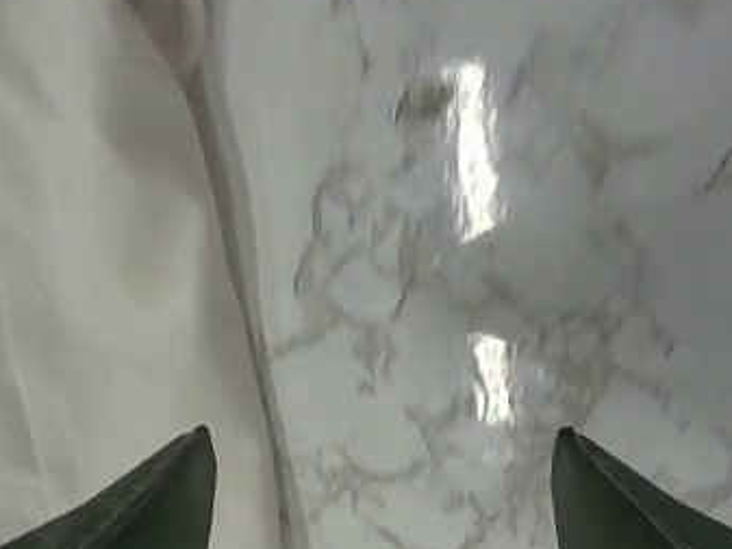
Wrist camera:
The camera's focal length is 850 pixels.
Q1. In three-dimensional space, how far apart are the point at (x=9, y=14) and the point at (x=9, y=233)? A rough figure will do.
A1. About 53 millimeters.

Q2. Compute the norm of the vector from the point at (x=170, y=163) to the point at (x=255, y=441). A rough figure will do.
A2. About 68 millimeters.

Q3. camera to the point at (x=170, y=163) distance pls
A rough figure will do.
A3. About 183 millimeters.

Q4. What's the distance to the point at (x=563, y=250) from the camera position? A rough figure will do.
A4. About 160 millimeters.

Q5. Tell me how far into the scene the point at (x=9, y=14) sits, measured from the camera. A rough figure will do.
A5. About 196 millimeters.

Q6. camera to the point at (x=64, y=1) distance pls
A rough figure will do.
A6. About 182 millimeters.

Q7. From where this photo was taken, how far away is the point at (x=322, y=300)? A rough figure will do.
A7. About 189 millimeters.

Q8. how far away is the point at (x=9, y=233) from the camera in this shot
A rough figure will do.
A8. About 217 millimeters.

